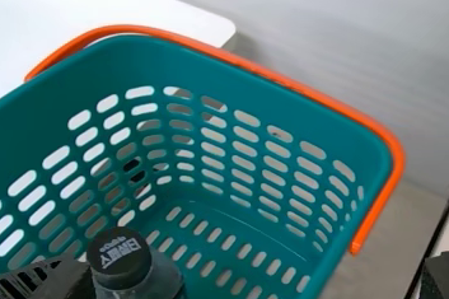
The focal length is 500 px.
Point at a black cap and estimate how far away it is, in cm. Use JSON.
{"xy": [120, 257], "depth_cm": 31.8}
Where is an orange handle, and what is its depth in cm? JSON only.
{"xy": [126, 28], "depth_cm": 40.1}
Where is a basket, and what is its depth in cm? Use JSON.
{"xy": [154, 132], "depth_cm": 47.4}
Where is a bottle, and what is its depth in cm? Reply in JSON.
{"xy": [136, 281], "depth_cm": 32.4}
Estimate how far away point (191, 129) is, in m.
0.48
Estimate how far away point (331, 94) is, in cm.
77.4
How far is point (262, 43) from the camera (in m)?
0.76
